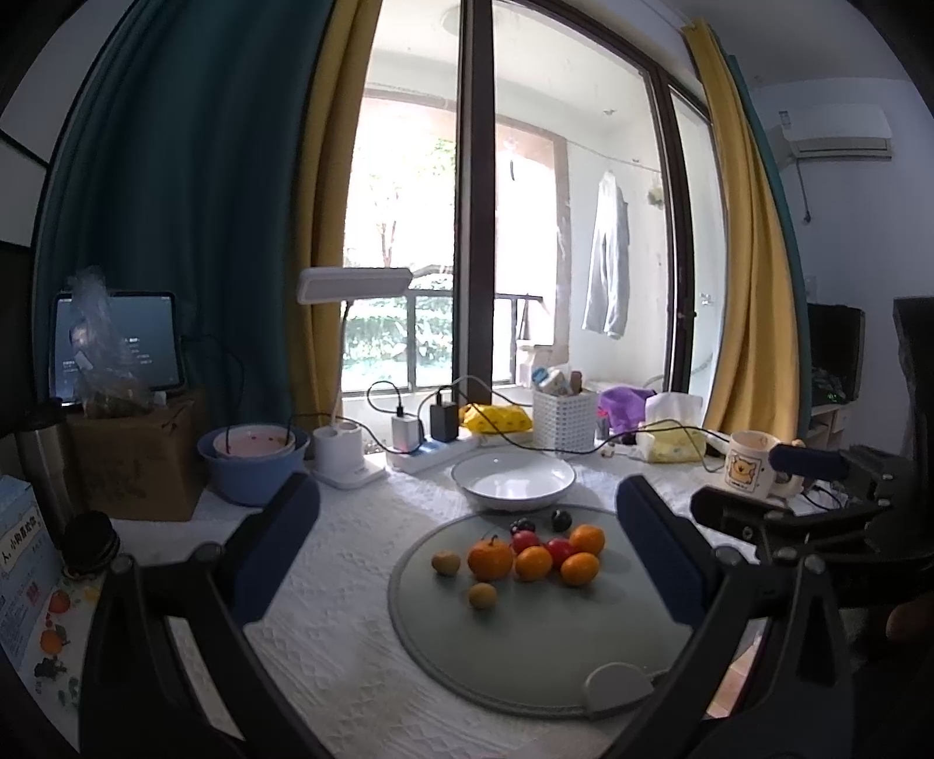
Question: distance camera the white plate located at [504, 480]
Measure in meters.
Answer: 0.523 meters

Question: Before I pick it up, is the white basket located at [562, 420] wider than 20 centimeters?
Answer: nope

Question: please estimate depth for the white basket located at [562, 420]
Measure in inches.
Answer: 23.5 inches

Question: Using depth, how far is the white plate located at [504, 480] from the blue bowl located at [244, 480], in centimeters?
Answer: 36.6 centimeters

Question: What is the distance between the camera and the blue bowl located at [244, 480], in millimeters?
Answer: 369 millimeters

